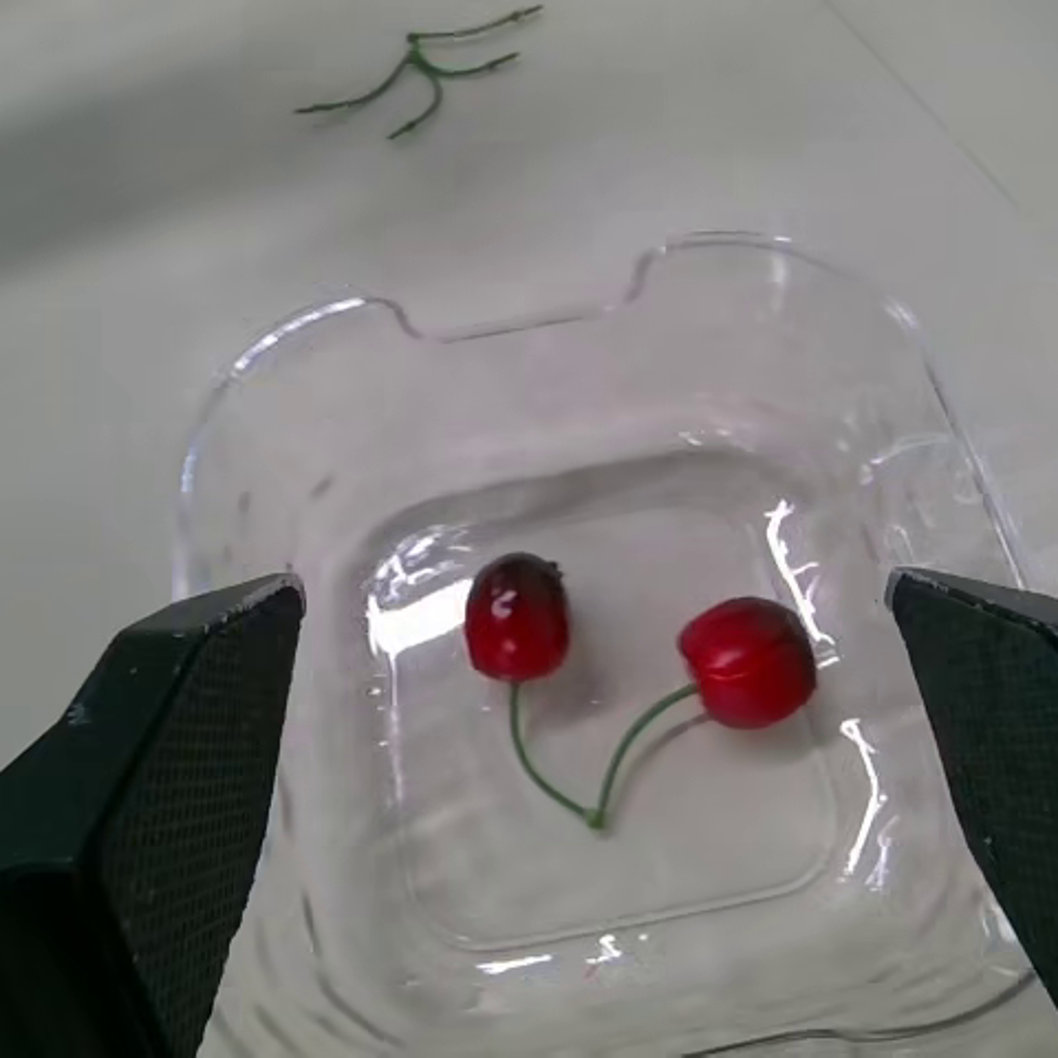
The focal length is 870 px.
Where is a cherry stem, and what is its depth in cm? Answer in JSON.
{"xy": [596, 816], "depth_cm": 20.6}
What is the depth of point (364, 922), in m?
0.204
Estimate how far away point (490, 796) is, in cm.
21.3
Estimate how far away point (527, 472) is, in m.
0.244
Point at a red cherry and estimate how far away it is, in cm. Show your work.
Position in the image: (748, 651)
Edges: (726, 603), (777, 722)
Size in the image = sqrt((777 - 726)^2 + (722 - 603)^2) = 129 px
True size ≈ 2.9 cm
Distance = focal length * true size / size in the image = 870 * 2.9 / 129 = 19.6 cm
